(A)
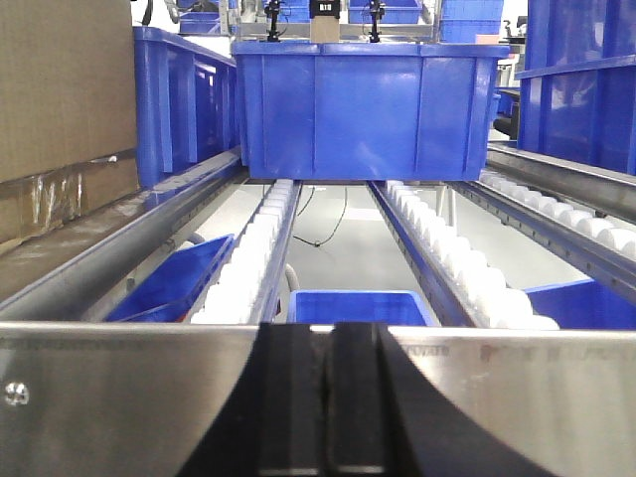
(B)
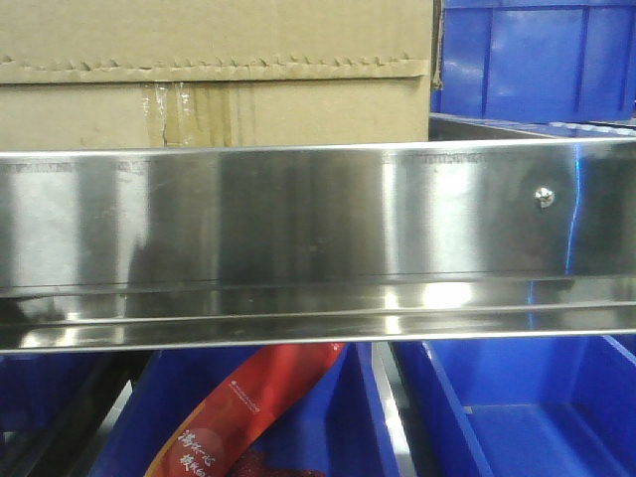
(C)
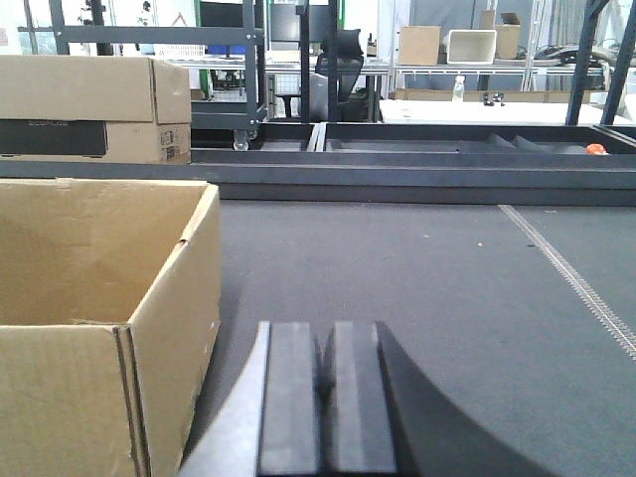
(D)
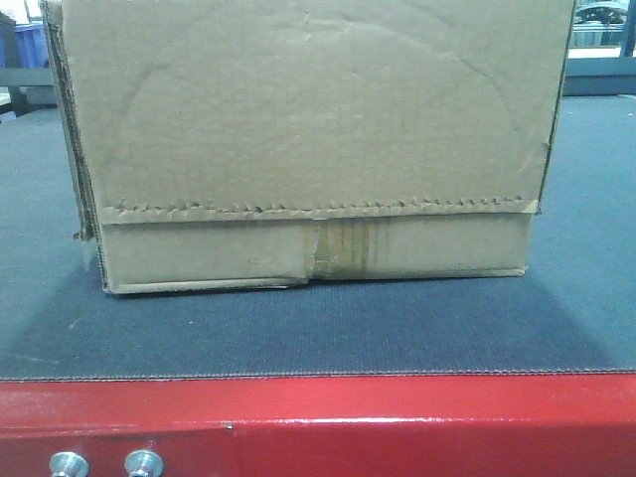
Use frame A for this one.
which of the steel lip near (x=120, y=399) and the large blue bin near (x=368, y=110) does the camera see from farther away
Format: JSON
{"estimate": "large blue bin"}
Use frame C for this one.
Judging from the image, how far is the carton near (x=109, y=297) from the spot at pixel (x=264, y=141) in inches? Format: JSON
{"estimate_in": 51.6}
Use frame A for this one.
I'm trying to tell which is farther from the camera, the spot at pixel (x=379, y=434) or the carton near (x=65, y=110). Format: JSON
{"estimate": "carton near (x=65, y=110)"}
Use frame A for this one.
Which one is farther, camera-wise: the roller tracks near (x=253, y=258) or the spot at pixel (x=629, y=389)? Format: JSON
{"estimate": "roller tracks near (x=253, y=258)"}
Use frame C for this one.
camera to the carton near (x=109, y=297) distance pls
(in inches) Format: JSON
{"estimate_in": 24.8}
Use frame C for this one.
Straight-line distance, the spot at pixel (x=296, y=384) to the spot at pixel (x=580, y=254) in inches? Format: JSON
{"estimate_in": 33.7}
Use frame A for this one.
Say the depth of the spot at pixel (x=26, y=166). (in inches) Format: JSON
{"estimate_in": 13.5}
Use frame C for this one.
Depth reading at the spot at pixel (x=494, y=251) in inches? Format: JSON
{"estimate_in": 32.7}
